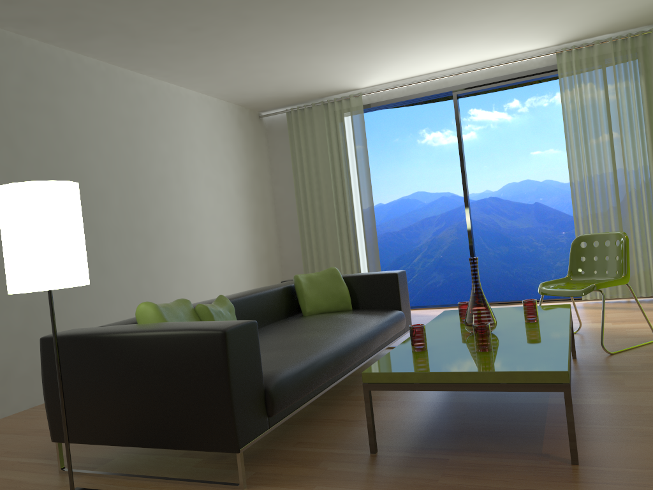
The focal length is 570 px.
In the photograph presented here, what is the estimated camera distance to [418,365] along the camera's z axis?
2.41 meters

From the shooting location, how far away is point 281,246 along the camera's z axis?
7.30 metres

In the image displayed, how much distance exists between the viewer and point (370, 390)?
7.80 ft

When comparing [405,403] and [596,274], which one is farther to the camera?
[596,274]

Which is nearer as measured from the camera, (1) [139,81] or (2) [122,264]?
(2) [122,264]

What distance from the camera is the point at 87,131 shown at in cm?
457

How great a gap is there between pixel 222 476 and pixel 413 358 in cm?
96

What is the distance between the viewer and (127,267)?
15.9ft

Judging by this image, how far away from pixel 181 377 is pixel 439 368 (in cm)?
104

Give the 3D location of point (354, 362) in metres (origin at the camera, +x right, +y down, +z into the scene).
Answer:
(0.16, 0.66, 3.20)

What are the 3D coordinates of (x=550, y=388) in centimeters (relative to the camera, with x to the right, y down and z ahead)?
(83, 53, 209)

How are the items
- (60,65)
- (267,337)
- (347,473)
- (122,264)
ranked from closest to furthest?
(347,473)
(267,337)
(60,65)
(122,264)

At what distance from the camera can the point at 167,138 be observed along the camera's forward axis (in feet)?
18.0

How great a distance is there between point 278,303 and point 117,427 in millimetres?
1824

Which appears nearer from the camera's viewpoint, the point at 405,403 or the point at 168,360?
the point at 168,360

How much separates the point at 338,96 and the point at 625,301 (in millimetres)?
3868

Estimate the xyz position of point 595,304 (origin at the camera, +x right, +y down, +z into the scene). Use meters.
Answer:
(2.68, 0.59, 5.62)

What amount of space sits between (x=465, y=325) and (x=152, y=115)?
12.2 feet

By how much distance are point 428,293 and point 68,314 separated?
368 inches

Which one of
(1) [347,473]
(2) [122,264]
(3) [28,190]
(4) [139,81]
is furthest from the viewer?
(4) [139,81]

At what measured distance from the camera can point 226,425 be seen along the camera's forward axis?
2169mm

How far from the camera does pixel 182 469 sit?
245 centimetres

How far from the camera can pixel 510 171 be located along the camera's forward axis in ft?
39.4
